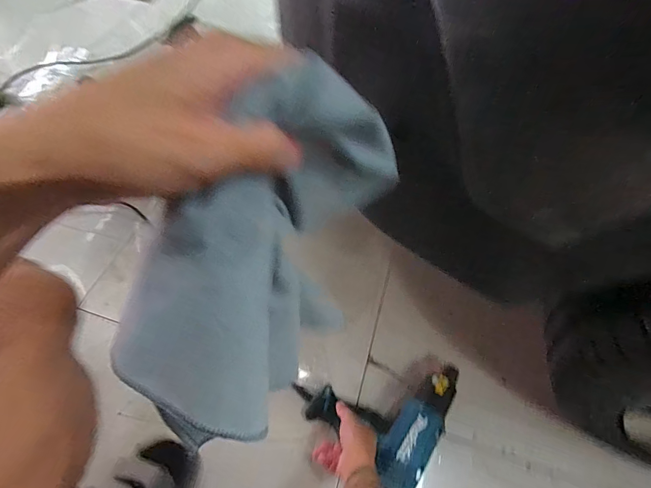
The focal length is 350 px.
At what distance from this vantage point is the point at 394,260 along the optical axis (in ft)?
2.587

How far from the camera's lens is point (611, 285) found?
36.0 cm

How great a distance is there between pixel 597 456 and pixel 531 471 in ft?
0.369

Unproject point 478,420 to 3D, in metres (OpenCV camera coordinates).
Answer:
(0.279, 0.321, 0.630)

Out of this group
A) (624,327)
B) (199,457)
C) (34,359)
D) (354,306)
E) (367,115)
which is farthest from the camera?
(354,306)

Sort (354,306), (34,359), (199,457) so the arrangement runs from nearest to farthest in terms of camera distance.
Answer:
(34,359) → (199,457) → (354,306)

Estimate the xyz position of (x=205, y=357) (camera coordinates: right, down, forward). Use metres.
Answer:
(-0.058, 0.055, 0.168)

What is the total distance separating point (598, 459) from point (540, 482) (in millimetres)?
105

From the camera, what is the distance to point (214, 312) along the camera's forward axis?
16.2cm

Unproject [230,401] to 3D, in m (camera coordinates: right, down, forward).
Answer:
(-0.047, 0.079, 0.173)

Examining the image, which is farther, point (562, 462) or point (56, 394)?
point (562, 462)

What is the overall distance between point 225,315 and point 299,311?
0.066 metres

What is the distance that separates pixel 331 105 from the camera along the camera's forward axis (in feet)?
0.505

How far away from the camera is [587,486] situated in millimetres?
579

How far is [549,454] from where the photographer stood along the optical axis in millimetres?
599

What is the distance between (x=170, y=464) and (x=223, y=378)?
50.9 cm

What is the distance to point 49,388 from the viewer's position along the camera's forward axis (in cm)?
24.6

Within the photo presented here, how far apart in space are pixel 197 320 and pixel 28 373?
161 millimetres

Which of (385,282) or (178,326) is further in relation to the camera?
(385,282)

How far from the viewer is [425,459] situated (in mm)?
555

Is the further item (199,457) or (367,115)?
(199,457)

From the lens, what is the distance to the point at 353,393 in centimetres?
65.1

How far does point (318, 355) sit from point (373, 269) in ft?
0.723
